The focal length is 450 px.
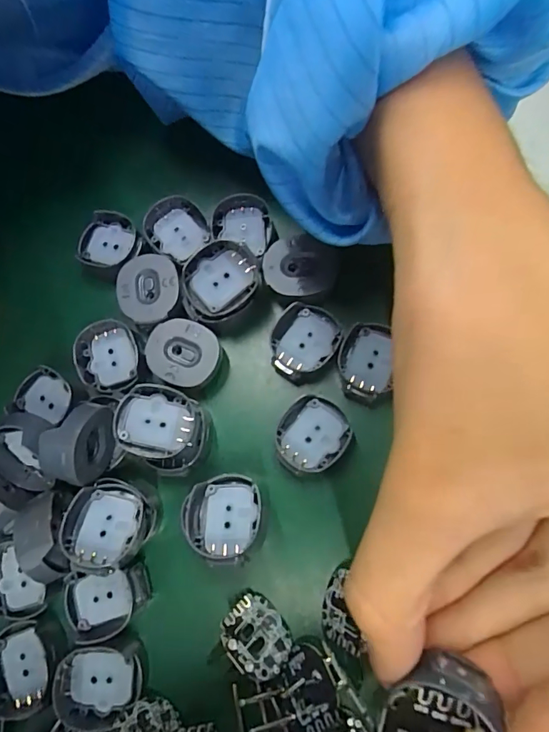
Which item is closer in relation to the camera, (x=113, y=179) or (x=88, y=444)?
(x=88, y=444)

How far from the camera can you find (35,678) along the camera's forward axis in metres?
0.157

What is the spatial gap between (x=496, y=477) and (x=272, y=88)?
0.329 feet

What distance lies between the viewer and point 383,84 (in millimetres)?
100

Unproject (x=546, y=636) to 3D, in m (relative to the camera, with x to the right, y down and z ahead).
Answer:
(0.062, 0.061, 0.102)

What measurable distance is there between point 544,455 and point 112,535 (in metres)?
0.133

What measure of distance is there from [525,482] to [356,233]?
82 mm

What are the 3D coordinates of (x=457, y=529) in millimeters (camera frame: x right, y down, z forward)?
(35, 32, 87)

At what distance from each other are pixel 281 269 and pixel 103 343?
0.077m

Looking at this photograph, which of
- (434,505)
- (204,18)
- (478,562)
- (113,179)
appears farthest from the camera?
(113,179)

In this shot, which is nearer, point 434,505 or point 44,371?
point 434,505

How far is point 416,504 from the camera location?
0.292 ft

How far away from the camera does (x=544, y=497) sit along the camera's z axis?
0.270 ft

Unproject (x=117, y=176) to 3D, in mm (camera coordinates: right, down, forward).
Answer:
(-71, -85, 204)

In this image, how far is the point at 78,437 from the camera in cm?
14.7

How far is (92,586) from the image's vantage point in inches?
6.33

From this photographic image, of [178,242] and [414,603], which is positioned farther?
[178,242]

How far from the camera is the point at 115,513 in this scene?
0.513 ft

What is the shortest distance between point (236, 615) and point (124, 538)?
0.045m

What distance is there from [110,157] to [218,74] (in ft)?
0.239

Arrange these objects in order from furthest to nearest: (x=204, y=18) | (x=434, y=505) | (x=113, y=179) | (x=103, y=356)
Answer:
(x=113, y=179)
(x=103, y=356)
(x=204, y=18)
(x=434, y=505)

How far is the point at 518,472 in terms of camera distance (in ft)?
0.270

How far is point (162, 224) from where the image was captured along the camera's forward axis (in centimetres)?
19.0
